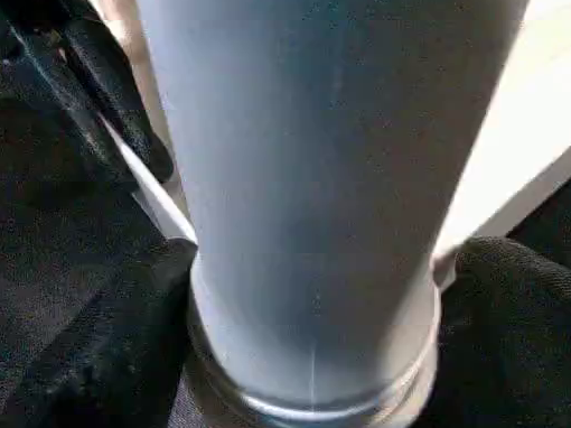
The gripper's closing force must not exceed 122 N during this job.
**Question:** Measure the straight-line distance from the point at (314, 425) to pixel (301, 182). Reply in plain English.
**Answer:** Taking depth into account, the point at (314, 425) and pixel (301, 182) are 5.3 centimetres apart.

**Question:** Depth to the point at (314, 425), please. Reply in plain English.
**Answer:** Seen from the camera, the point at (314, 425) lies at a depth of 8.3 centimetres.

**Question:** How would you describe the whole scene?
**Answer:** A smooth grey, tube-shaped object fills the middle of the view, looking narrower toward its rimmed lower end. Dark, textured gripper parts press in from both sides near the bottom. Behind it are pale surfaces, brightly lit on the right, and a dark object at the upper left.

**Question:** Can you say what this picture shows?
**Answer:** It is a close-up of a smooth grey, tube-like object with a rounded rim at its lower end, between dark gripper parts.

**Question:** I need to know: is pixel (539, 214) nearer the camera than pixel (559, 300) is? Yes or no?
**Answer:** no

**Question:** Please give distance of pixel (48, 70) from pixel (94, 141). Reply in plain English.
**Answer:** From pixel (48, 70) to pixel (94, 141) it is 2.6 centimetres.

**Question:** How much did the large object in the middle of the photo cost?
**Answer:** The photo can't tell me its price.

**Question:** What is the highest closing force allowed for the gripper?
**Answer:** The highest closing force allowed is 122 N.

